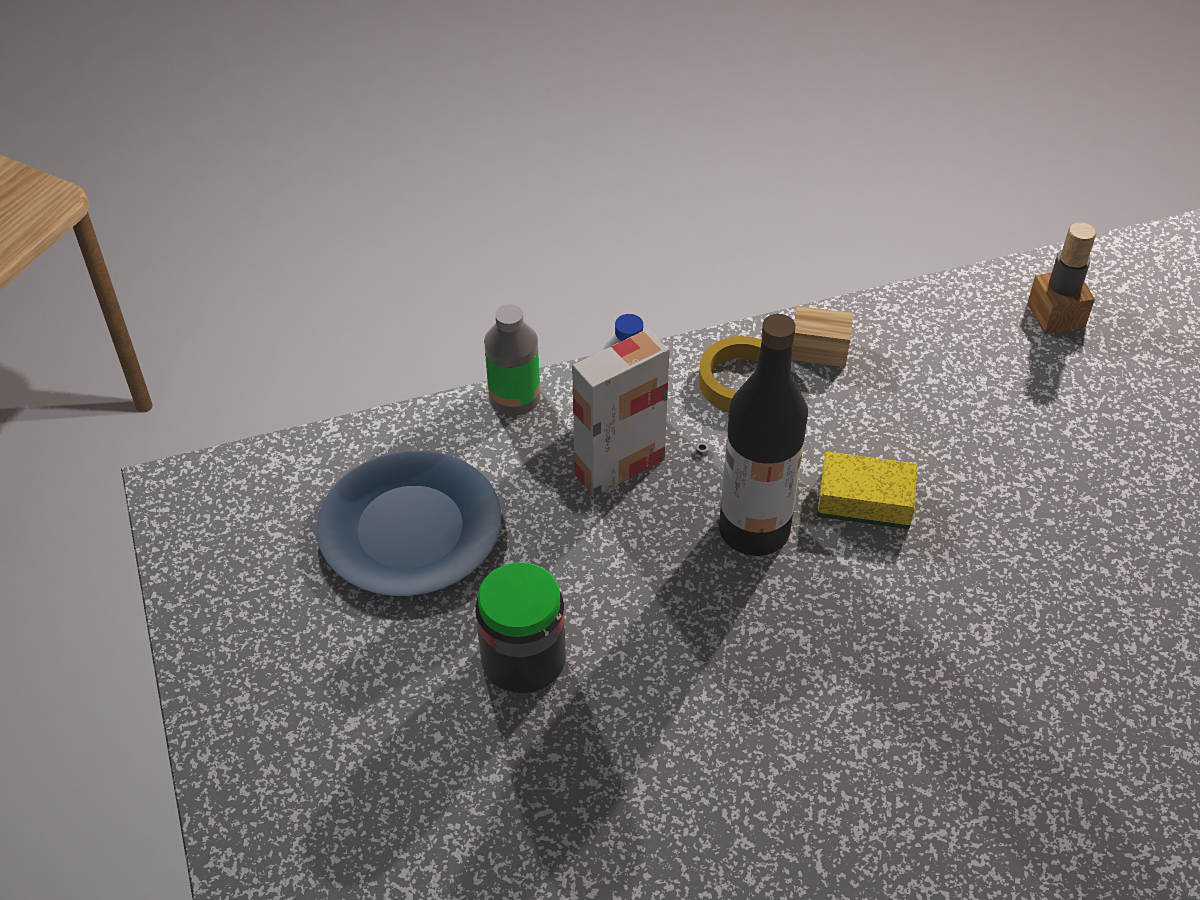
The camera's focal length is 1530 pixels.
<question>What's the depth of the bottle near x=512, y=363 in this frame in meters? Roughly is fine.</question>
<answer>1.7 m.</answer>
<question>How far off is the block near x=822, y=336 from whoever took this picture in meters? Roughly is fine.</question>
<answer>1.7 m.</answer>
<question>Guess how far the cylinder near x=1067, y=277 is from the lens. Give it in meters. Roughly is fine.</question>
<answer>1.8 m.</answer>
<question>camera to pixel x=285, y=235 distance pls
Give it in meters. Roughly is fine.</question>
<answer>2.9 m.</answer>
<question>What's the spatial distance between the bottle near x=512, y=363 and the cylinder near x=1067, y=277 in meters? Roughly is fine.</question>
<answer>0.7 m.</answer>
<question>Give an estimate of the distance between the block near x=822, y=336 and pixel x=746, y=509. Give it in meters. Roughly is fine.</question>
<answer>0.3 m.</answer>
<question>is pixel x=374, y=489 nearer to camera compared to pixel x=878, y=787
Return a boolean.</question>
<answer>False</answer>
